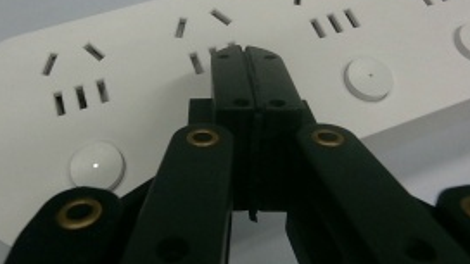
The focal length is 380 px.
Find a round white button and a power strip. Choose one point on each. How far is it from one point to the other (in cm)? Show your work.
Round white button: at (368, 76), depth ≈ 11.5 cm
Power strip: at (410, 23), depth ≈ 12.6 cm
Offset in the image plane ≈ 2.7 cm
Depth offset = 12.6 - 11.5 = 1.1 cm
Distance = √(offset in the image plane² + depth offset²) = √(2.7² + 1.1²) = 2.9 cm
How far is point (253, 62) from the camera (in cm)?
9.8
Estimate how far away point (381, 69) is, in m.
0.117
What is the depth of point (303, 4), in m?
0.129
